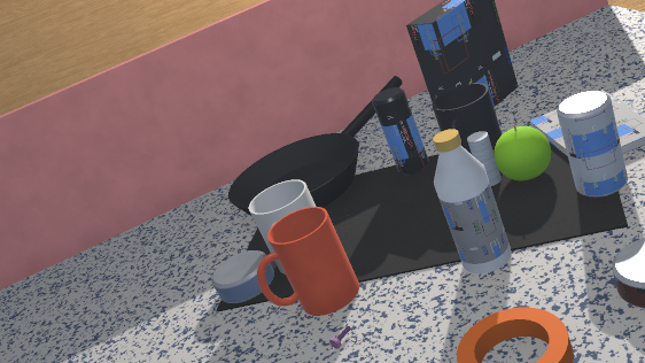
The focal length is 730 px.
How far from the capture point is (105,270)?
51.31 inches

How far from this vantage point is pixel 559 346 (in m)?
0.681

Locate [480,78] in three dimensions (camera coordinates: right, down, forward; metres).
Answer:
(0.272, -0.177, 1.245)

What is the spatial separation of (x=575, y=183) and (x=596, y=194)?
0.033 m

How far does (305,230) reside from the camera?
952 mm

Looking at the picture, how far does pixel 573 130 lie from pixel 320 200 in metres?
0.439

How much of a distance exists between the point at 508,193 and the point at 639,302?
0.317m

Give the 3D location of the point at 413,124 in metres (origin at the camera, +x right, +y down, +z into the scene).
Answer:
(0.143, -0.089, 1.137)

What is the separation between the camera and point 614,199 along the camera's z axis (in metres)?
0.890

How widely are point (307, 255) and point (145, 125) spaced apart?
0.626 meters

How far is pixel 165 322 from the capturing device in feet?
3.491

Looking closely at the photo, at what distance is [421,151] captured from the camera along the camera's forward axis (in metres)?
1.153

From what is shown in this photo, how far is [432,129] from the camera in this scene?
1.296 m

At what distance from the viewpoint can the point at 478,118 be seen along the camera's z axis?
3.461 ft

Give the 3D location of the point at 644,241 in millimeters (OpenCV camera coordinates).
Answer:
(341, 64, 747)

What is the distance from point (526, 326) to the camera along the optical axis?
0.738 meters
